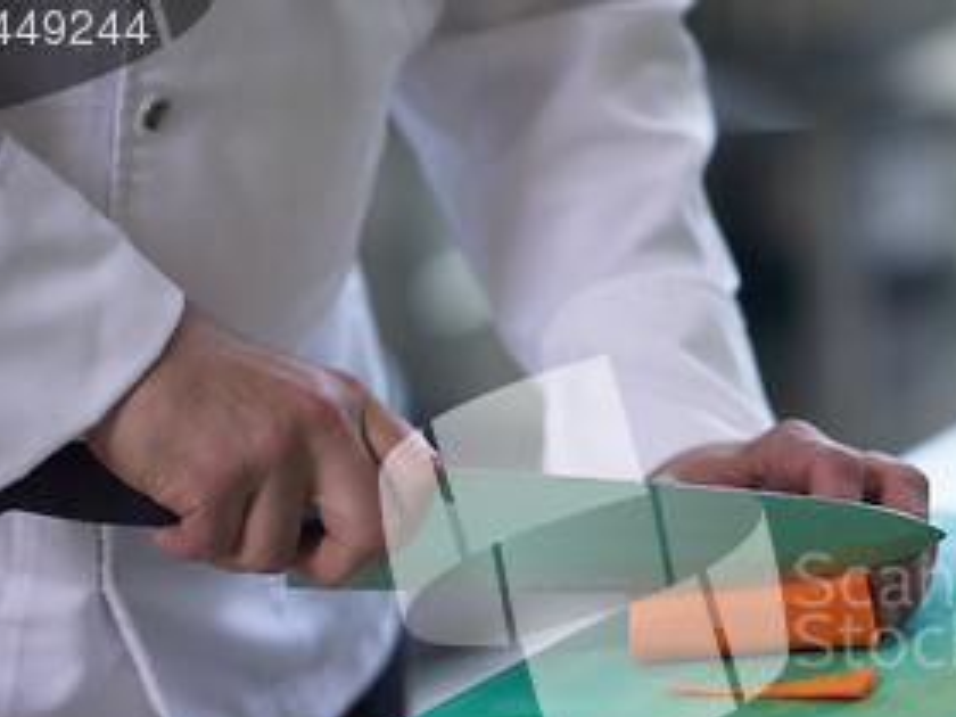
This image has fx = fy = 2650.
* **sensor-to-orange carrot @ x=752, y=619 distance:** 95.6 centimetres
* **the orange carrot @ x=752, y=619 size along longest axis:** 8.8 centimetres
